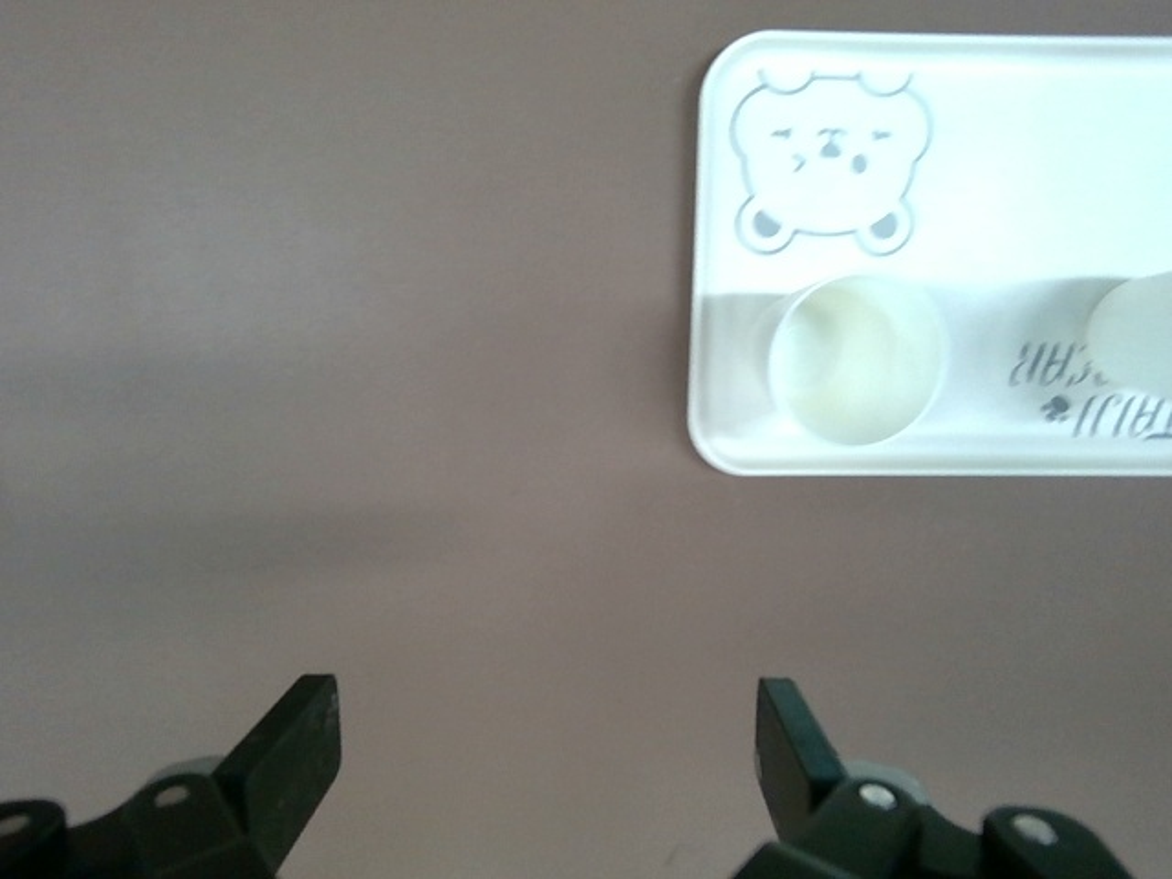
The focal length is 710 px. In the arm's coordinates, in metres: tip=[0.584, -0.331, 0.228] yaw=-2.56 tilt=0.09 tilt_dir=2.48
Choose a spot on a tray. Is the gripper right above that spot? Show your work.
Tray: pixel (998, 184)
Where the gripper would land: (561, 486)
Gap right in the image ≈ 0.233 m
Gap up in the image ≈ 0.157 m
Image right, in the arm's axes = (cos(yaw), sin(yaw)) = (cos(-2.56), sin(-2.56)) = (-0.836, -0.549)
Image up, in the arm's axes = (-sin(yaw), cos(yaw)) = (0.549, -0.836)
Move = gap right × image right + gap up × image up = 0.233 × (-0.836, -0.549) + 0.157 × (0.549, -0.836) = (-0.109, -0.259) m
Goal = tip + move = (0.584, -0.331) + (-0.109, -0.259) = (0.475, -0.590) m
Length of the move = √((-0.109)² + (-0.259)²) = 0.281 m
Lined up (within 0.02 m)? 0.281 ≥ 0.02, so no
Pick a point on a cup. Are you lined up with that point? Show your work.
Cup: pixel (856, 347)
Where the gripper would land: (561, 486)
Gap right in the image ≈ 0.158 m
Gap up in the image ≈ 0.075 m
Image right, in the arm's axes = (cos(yaw), sin(yaw)) = (cos(-2.56), sin(-2.56)) = (-0.836, -0.549)
Image up, in the arm's axes = (-sin(yaw), cos(yaw)) = (0.549, -0.836)
Move = gap right × image right + gap up × image up = 0.158 × (-0.836, -0.549) + 0.075 × (0.549, -0.836) = (-0.091, -0.149) m
Goal = tip + move = (0.584, -0.331) + (-0.091, -0.149) = (0.493, -0.480) m
Length of the move = √((-0.091)² + (-0.149)²) = 0.175 m
Lined up (within 0.02 m)? 0.175 ≥ 0.02, so no
